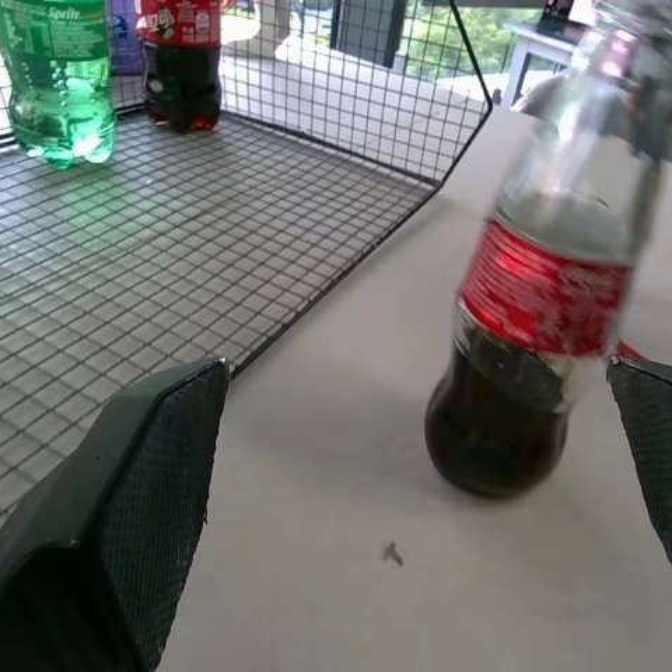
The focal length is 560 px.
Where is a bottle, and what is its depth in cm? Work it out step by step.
Pixel: (55, 48)
Opposite edges: (11, 85), (108, 76)
Apparent span = √((108 - 11)² + (85 - 76)²) = 97 px
Real span ≈ 5.4 cm
Depth = focal length × real span / apparent span = 560 × 5.4 / 97 = 31.2 cm
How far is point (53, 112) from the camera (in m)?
0.325
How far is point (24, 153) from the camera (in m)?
0.355
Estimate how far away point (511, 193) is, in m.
0.167
